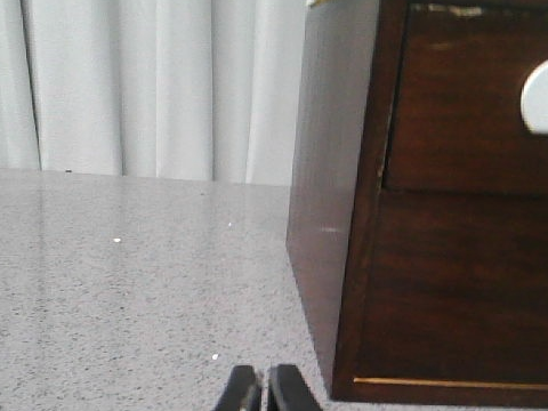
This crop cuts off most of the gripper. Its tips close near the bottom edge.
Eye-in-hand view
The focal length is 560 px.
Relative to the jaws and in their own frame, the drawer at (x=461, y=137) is 0.094 m right, 0.027 m up and 0.165 m forward.
